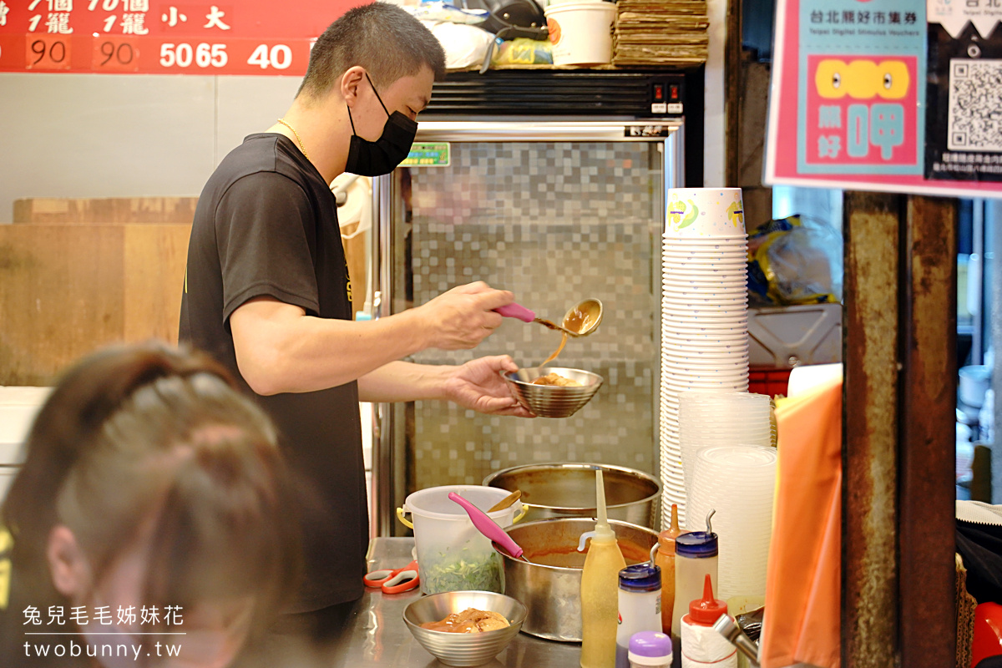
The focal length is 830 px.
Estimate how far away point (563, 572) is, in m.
1.229
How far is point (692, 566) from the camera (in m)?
1.014
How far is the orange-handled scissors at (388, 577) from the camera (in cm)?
148.1
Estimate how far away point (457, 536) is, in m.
1.328
